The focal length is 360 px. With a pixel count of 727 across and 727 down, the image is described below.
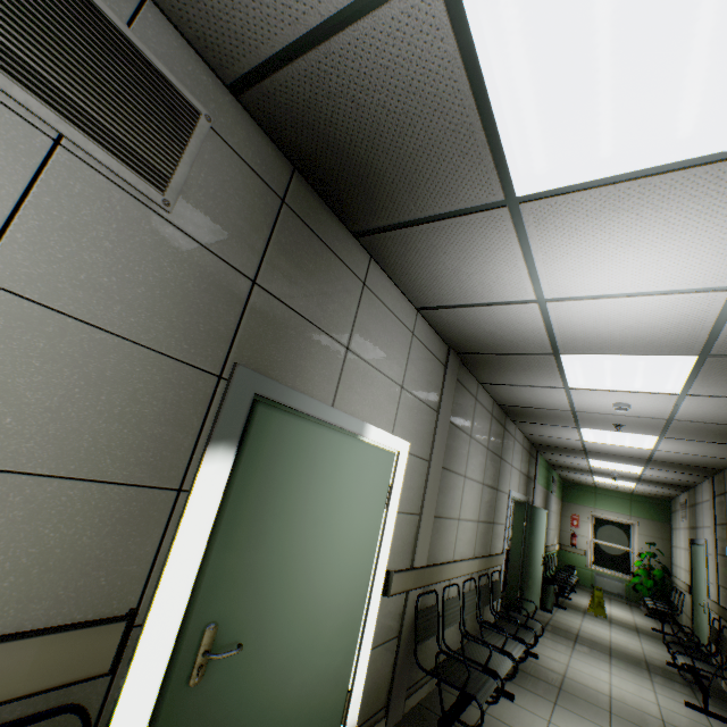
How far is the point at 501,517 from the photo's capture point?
5891 mm

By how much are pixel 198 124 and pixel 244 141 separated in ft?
0.82

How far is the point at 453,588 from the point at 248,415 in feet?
12.1

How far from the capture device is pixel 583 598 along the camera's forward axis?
34.0 feet

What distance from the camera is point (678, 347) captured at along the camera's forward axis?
2.76 m

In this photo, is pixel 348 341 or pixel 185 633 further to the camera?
pixel 348 341

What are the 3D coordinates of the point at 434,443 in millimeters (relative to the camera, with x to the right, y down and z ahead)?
(687, 775, 3518)

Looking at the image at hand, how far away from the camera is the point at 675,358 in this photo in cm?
293

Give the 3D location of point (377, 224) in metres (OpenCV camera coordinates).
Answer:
(0.09, -0.85, 2.22)

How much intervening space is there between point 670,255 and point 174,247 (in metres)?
2.42

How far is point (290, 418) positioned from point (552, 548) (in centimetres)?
1203

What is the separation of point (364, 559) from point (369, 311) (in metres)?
1.76

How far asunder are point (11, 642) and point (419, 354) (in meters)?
2.84

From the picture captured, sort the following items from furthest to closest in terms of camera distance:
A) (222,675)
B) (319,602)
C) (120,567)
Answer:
(319,602) → (222,675) → (120,567)

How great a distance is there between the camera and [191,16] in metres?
1.35

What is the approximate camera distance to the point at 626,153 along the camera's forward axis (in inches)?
57.7

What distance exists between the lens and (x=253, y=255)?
1.76 m

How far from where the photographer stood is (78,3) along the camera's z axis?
1152 millimetres

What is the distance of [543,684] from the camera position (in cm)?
435

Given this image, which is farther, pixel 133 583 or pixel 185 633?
pixel 185 633

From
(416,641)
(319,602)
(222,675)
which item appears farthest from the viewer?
(416,641)

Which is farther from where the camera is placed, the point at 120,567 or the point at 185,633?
the point at 185,633

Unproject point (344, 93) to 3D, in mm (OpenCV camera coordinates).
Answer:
(-77, -1112, 1498)
